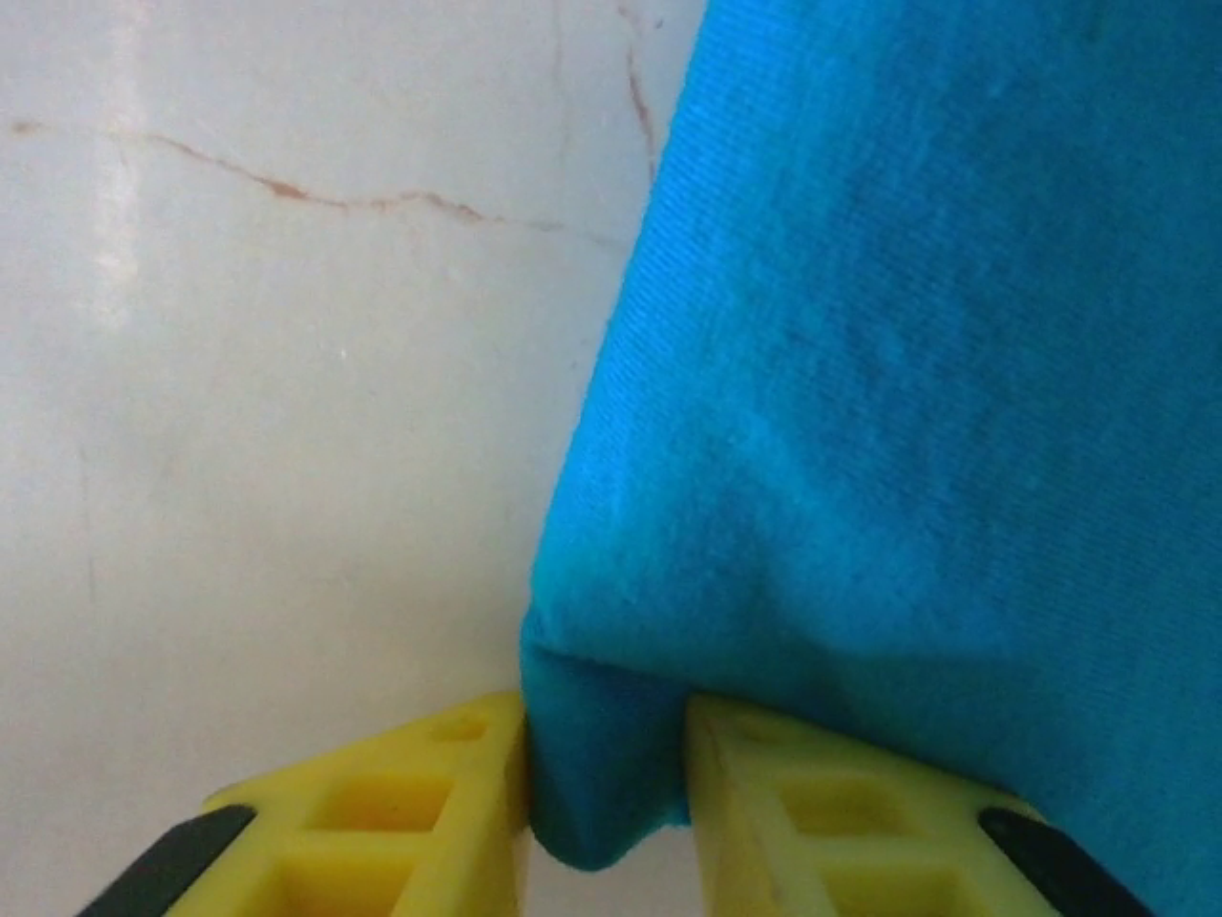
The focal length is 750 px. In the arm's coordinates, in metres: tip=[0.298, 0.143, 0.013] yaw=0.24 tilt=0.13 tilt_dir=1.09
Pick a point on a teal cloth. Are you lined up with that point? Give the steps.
Teal cloth: at (888, 491)
Where the gripper would land: (618, 726)
Offset right in the image: about 0.023 m
Offset up in the image: about 0.038 m
Image right, in the arm's axes = (cos(yaw), sin(yaw)) = (cos(0.24), sin(0.24)) = (0.971, 0.238)
Image up, in the arm's axes = (-sin(yaw), cos(yaw)) = (-0.238, 0.971)
Move = offset right * image right + offset up * image up = 0.023 * (0.971, 0.238) + 0.038 * (-0.238, 0.971) = (0.013, 0.042) m
New position = tip + move = (0.298, 0.143) + (0.013, 0.042) = (0.311, 0.185) m
Length of the move = sqrt(0.013^2 + 0.042^2) = 0.044 m
Lined up (within 0.02 m)? 0.044 >= 0.02, so no
